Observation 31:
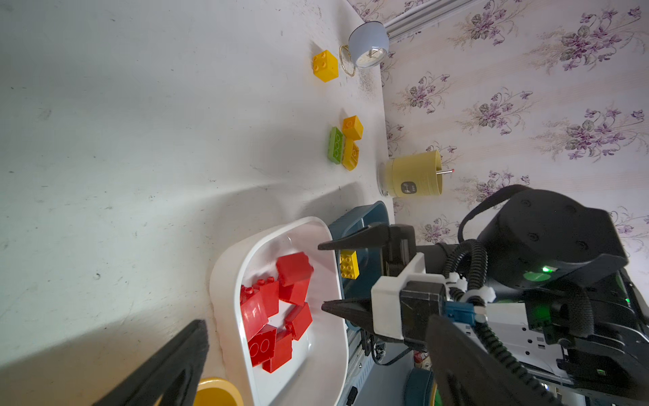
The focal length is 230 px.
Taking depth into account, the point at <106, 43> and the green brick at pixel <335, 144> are 341 mm apart.
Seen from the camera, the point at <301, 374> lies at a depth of 349 mm.
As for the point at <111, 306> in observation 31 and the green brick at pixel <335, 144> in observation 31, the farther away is the green brick at pixel <335, 144> in observation 31.
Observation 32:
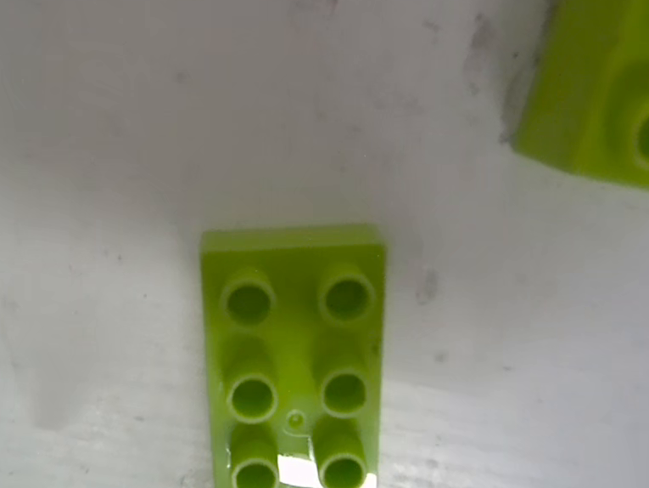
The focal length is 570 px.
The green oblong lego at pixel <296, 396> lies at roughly 102 mm from the camera.
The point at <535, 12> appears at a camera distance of 100 mm.
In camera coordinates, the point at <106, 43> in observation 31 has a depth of 184 mm.
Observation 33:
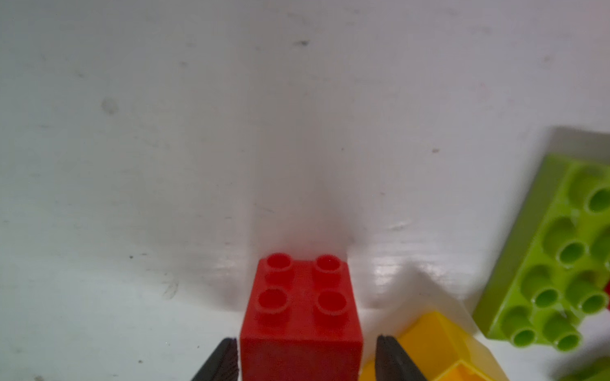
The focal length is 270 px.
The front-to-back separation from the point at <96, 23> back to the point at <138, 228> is 21 mm.
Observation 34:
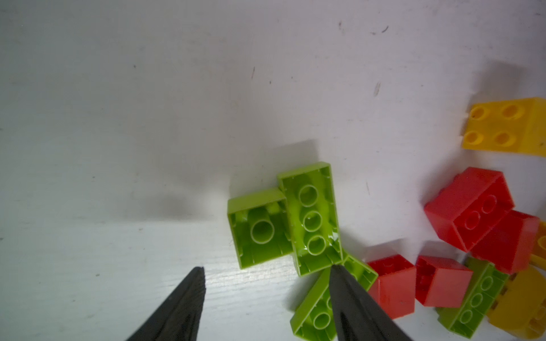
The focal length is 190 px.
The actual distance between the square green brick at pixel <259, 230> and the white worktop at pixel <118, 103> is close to 99 mm.
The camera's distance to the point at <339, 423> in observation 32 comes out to 106 mm.
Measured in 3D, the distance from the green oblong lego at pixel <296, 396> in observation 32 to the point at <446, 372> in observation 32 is 34 mm.
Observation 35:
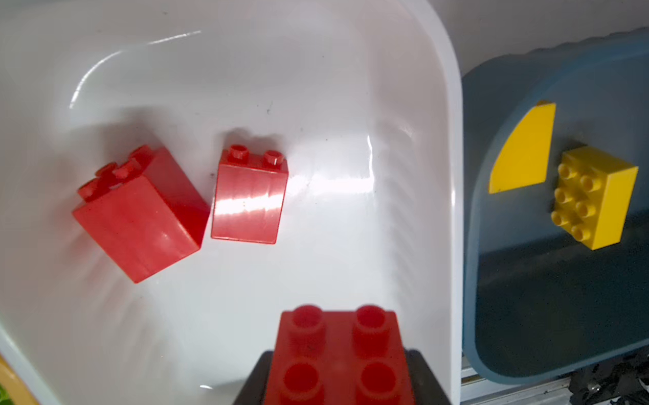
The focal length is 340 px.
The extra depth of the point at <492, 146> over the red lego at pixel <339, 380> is 44 mm.
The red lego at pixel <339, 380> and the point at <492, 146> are 93 mm apart.
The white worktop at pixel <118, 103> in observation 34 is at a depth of 101 mm.
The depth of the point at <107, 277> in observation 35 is 184 mm.
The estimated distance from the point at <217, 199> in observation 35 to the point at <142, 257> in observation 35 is 41 mm.
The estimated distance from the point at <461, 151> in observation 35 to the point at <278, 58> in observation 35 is 89 mm.
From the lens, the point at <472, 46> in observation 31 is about 677 mm away.
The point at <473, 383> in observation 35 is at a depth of 291 mm.
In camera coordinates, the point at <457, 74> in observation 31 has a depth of 707 mm.
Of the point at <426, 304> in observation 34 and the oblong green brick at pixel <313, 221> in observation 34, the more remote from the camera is the point at <426, 304> in observation 34.
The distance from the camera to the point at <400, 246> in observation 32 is 109 mm.
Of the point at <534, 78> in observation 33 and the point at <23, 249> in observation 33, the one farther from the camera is the point at <23, 249> in observation 33.
